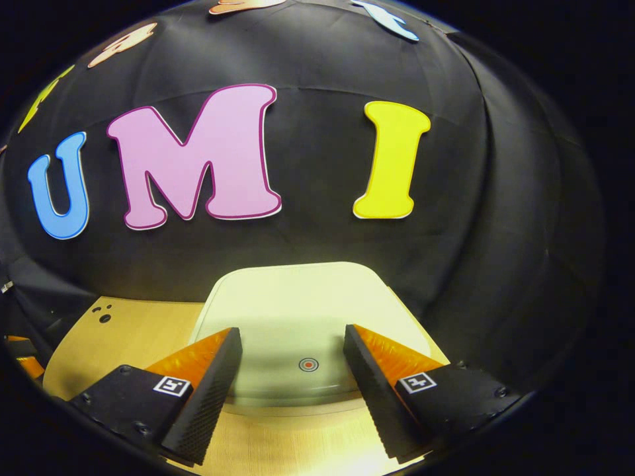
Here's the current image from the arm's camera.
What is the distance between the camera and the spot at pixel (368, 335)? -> Close to 0.128 m.
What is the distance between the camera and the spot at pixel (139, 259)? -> Close to 0.389 m.
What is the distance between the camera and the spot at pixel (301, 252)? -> Close to 0.479 m.
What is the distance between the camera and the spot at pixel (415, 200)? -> Close to 0.465 m.
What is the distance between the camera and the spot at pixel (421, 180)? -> Close to 0.437 m.
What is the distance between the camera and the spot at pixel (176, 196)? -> Close to 0.333 m.
